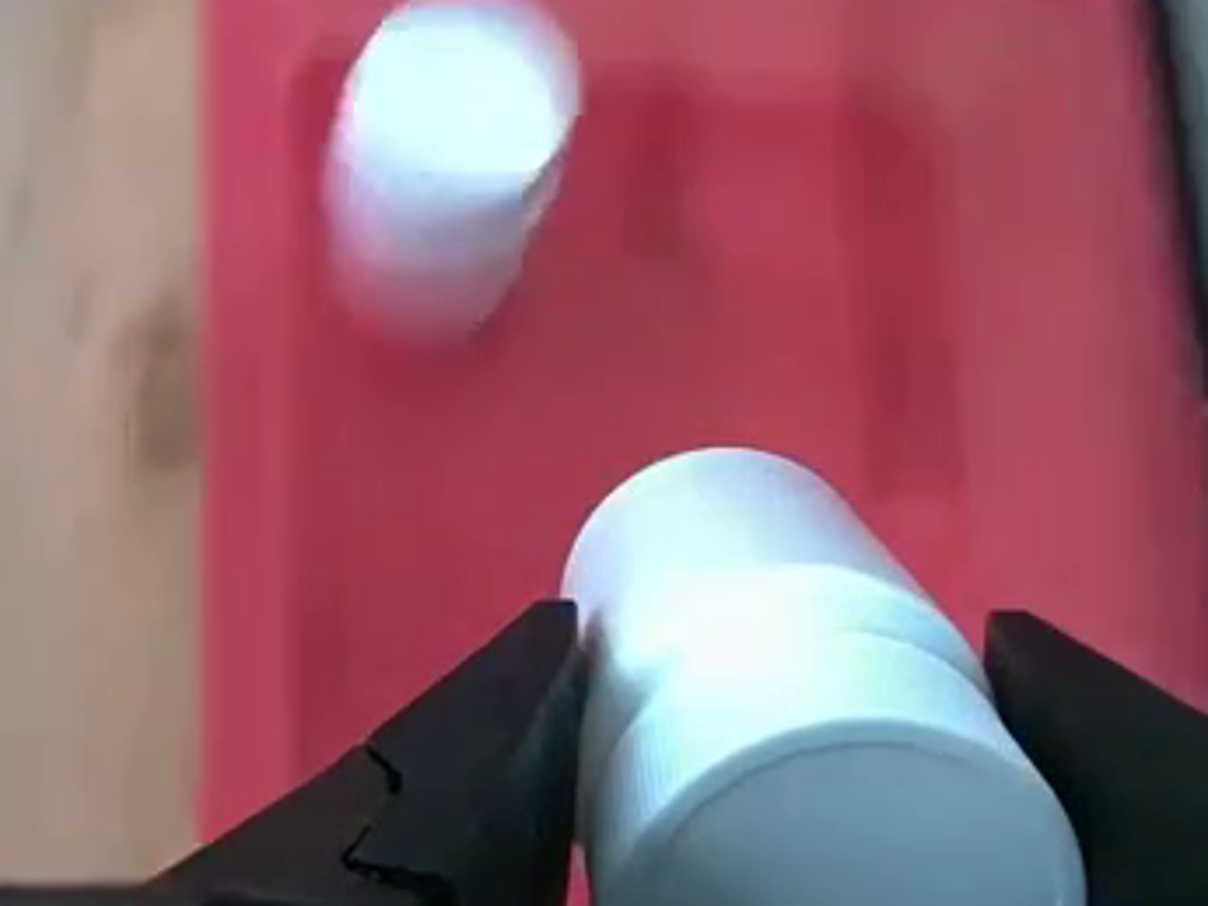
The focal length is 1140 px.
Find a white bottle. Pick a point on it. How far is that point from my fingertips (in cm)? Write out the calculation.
Where the fingertips would meet: at (803, 673), depth: about 11.0 cm
White bottle: at (824, 830), depth: about 7.7 cm
Ahead = object depth - fingertip depth = 7.7 - 11.0 = -3.3 cm
Right of the fingertips: about -0.2 cm
Down from the fingertips: about 0.5 cm
Straight-line distance = sqrt(ahead^2 + right^2 + down^2) = sqrt((-3.3)^2 + (-0.2)^2 + 0.5^2) = 3.3 cm
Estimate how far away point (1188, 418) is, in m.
0.235
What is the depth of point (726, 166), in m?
0.285
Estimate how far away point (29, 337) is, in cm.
22.9
